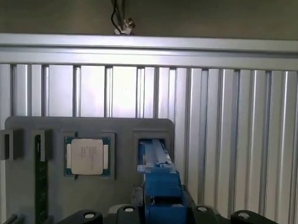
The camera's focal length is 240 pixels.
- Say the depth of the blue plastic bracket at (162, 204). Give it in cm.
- approx. 11.5 cm
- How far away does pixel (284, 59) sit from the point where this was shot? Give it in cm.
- approx. 30.0 cm
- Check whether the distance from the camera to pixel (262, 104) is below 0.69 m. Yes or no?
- yes
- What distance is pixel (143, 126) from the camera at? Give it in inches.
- approx. 11.2 in
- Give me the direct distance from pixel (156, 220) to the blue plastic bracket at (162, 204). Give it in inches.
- approx. 0.3 in
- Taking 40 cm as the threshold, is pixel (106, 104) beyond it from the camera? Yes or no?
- no
